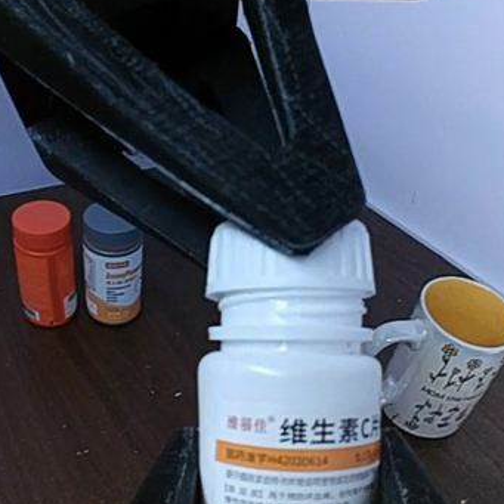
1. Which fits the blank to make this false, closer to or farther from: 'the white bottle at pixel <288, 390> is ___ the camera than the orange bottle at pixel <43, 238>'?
farther from
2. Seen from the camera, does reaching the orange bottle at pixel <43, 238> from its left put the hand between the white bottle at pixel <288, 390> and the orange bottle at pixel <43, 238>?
no
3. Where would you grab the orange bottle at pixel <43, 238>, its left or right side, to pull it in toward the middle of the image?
right
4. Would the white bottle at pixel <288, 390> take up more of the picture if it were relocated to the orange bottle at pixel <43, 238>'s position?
no
